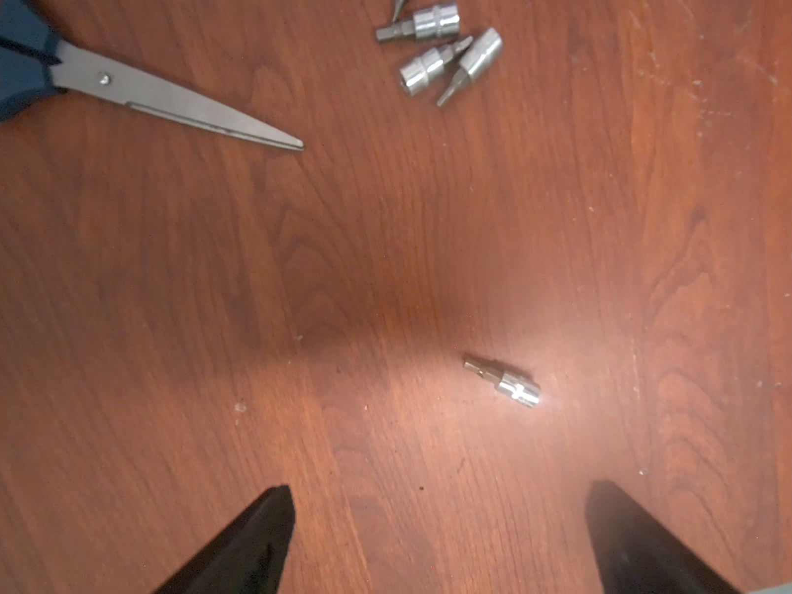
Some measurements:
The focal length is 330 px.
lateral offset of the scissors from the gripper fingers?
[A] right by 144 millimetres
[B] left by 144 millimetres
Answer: B
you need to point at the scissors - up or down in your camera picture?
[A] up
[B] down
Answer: A
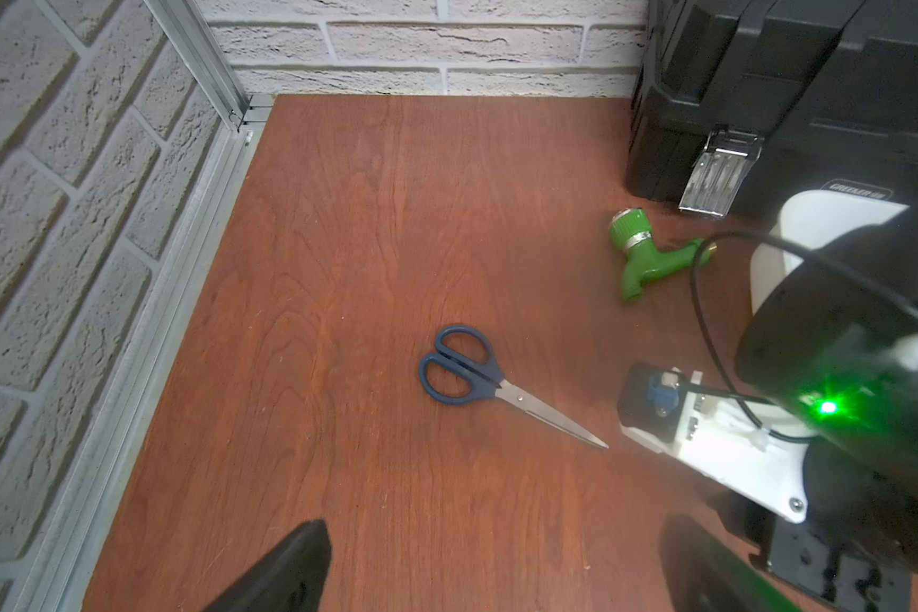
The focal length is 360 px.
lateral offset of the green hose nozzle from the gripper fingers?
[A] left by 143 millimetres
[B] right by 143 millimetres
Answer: B
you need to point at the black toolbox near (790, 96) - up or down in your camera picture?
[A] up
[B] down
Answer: A
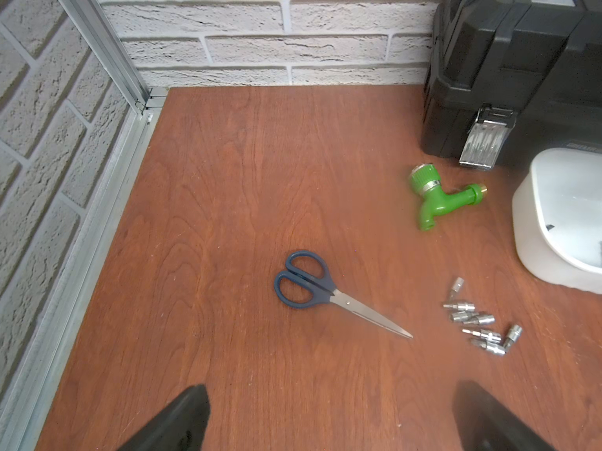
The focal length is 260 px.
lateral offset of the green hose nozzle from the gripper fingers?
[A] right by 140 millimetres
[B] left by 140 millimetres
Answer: A
